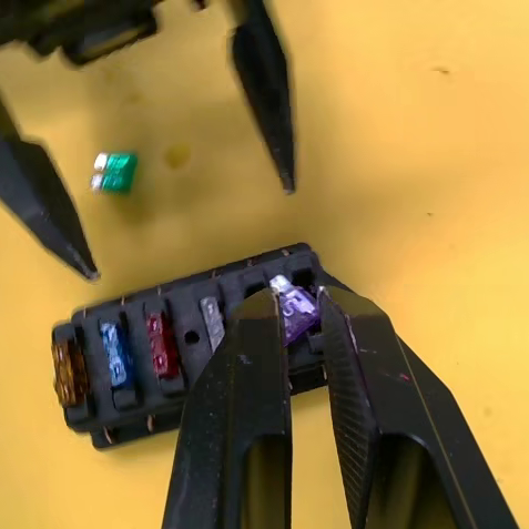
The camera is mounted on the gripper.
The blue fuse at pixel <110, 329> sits 13 centimeters from the camera.
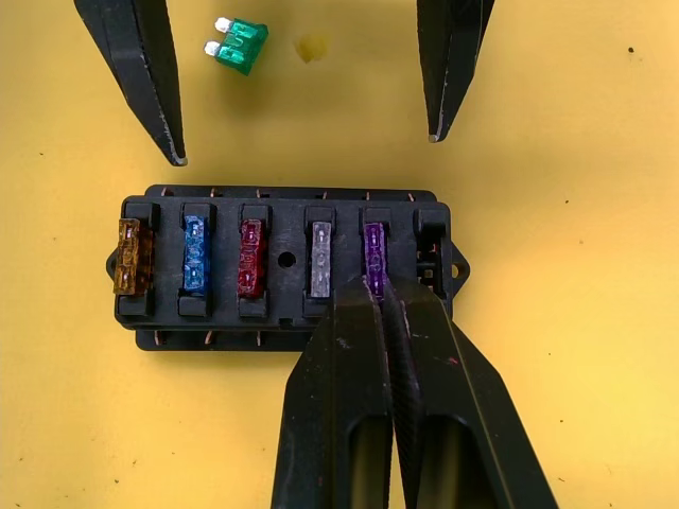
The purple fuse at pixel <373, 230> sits 11 centimeters from the camera.
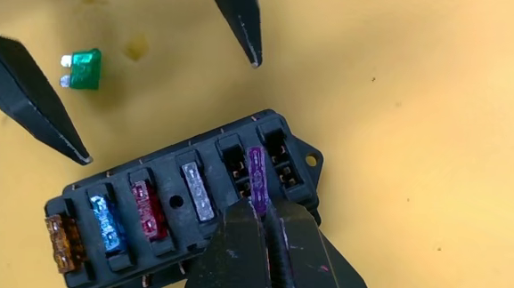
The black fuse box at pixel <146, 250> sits 12 centimeters from the camera.
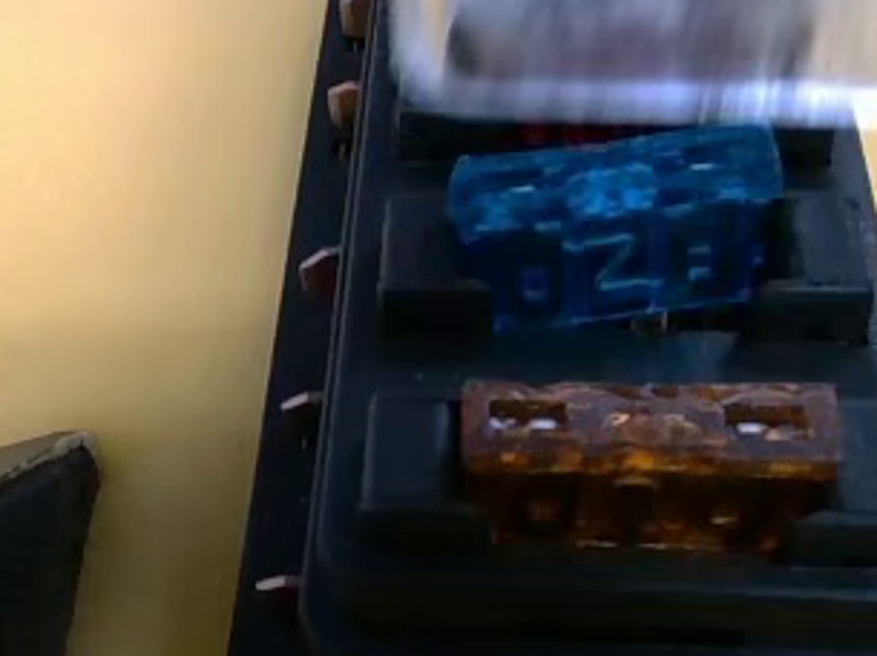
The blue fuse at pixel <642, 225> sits 7 centimeters from the camera.
